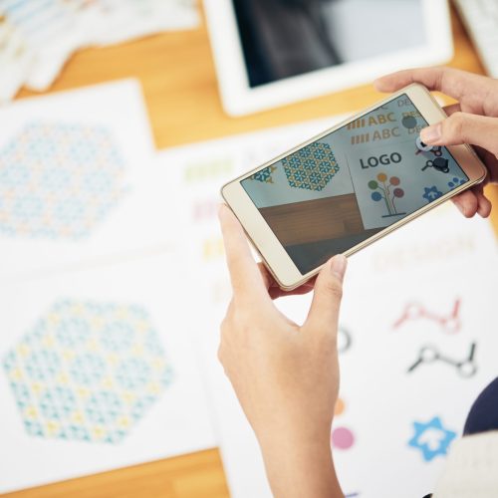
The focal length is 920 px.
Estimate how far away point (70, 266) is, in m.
0.67
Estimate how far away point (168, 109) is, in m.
0.71
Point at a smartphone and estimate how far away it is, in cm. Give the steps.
Position in the image: (349, 185)
Endpoints: (249, 235), (466, 145)
Span in the image = sqrt((466 - 249)**2 + (235 - 145)**2) = 235 px
Actual span ~ 14.3 cm
Depth = focal length * actual span / span in the image = 920 * 14.3 / 235 = 56.0 cm
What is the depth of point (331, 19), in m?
0.67
